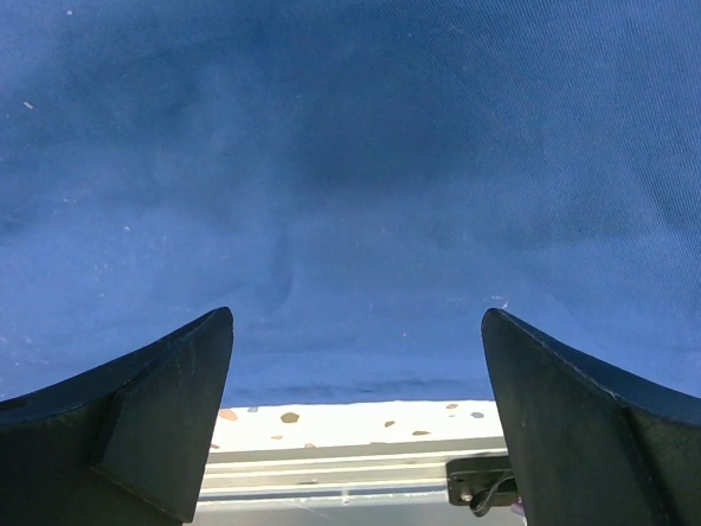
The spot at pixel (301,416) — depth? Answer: 29.8 cm
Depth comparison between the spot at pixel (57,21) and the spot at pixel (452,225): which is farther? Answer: the spot at pixel (452,225)
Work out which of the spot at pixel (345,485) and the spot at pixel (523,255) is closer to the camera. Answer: the spot at pixel (523,255)
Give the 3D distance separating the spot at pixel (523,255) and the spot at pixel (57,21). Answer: 15.8 cm
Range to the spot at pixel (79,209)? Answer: 16.6 cm
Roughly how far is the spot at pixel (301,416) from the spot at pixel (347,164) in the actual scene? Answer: 19.9 cm
